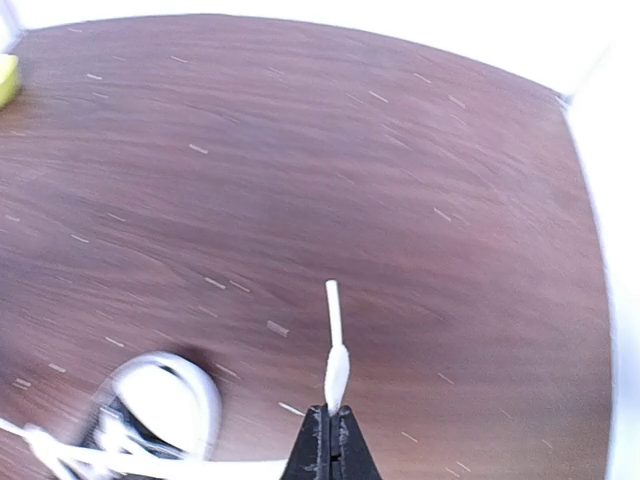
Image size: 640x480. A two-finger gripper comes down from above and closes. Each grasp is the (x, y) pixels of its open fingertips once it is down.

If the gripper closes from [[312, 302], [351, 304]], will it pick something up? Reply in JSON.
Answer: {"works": true}

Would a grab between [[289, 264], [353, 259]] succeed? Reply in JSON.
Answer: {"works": false, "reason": "misses"}

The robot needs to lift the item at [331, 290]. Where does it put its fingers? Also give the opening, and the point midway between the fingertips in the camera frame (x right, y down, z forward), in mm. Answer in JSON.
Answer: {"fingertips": [[316, 313], [351, 310]], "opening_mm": 29, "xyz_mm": [7, 61, 276]}

